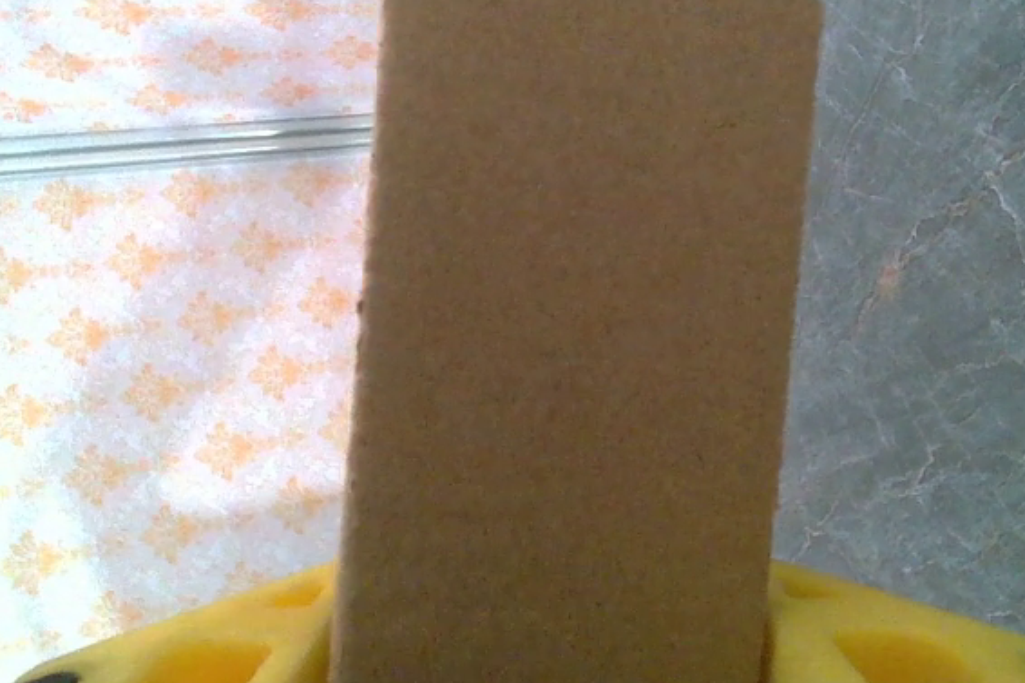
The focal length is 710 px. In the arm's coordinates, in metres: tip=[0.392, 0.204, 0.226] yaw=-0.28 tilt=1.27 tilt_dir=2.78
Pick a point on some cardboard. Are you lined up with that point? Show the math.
Cardboard: pixel (594, 122)
Going straight down, the gripper lands: right of the image
Gap right in the image: about 0.008 m, ignoring height (the point only appears left of the landing spot because of the viewpoint)
Gap up in the image: about 0.059 m
Image right, in the arm's axes = (cos(yaw), sin(yaw)) = (cos(-0.28), sin(-0.28)) = (0.961, -0.276)
Image up, in the arm's axes = (-sin(yaw), cos(yaw)) = (0.276, 0.961)
Move = gap right * image right + gap up * image up = 0.008 * (0.961, -0.276) + 0.059 * (0.276, 0.961) = (0.024, 0.054) m
New position = tip + move = (0.392, 0.204) + (0.024, 0.054) = (0.416, 0.258) m
Length of the move = sqrt(0.024^2 + 0.054^2) = 0.059 m
Lined up (within 0.02 m)? 0.059 >= 0.02, so no
